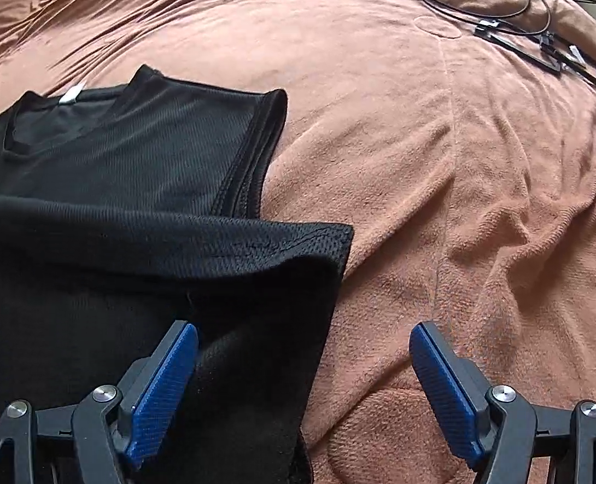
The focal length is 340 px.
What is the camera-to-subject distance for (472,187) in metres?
0.176

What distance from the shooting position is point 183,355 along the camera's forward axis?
0.106m

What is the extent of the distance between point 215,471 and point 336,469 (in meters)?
0.047

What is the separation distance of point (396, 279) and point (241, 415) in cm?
9.0

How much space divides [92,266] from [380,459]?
0.158 meters

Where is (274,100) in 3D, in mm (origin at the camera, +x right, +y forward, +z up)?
(-15, 209, 92)

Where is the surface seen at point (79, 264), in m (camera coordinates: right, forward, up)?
(-0.113, 0.150, -0.012)

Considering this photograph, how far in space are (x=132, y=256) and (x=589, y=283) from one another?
0.244 m

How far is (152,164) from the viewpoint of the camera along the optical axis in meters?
0.193

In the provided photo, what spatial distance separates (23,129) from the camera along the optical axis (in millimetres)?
236

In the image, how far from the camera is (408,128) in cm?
20.4

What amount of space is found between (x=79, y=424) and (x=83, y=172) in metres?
0.185

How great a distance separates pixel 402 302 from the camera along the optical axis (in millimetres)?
147

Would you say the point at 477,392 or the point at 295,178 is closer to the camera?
the point at 477,392

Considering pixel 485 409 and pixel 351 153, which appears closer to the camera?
pixel 485 409

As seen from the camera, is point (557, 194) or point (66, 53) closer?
point (557, 194)

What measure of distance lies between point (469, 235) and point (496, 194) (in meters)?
0.040

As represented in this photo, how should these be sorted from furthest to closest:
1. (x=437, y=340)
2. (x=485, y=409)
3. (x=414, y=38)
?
(x=414, y=38), (x=437, y=340), (x=485, y=409)

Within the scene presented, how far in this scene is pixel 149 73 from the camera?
0.799 feet

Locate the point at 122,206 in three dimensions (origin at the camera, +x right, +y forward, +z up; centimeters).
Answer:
(-10.0, 17.6, 2.0)

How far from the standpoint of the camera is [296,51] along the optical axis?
0.263 metres

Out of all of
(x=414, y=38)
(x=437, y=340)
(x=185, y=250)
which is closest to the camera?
(x=437, y=340)

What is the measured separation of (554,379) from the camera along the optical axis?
12.0 cm
